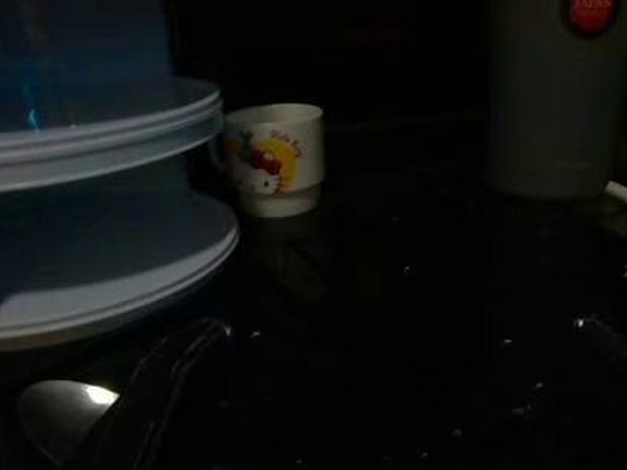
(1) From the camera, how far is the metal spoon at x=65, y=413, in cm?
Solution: 27.1 cm
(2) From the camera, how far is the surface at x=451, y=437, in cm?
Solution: 26.1 cm
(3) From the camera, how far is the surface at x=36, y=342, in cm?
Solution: 34.8 cm
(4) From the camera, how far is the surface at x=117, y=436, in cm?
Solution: 7.7 cm
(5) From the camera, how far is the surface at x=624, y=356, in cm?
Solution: 8.9 cm
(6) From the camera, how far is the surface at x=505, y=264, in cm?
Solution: 40.5 cm
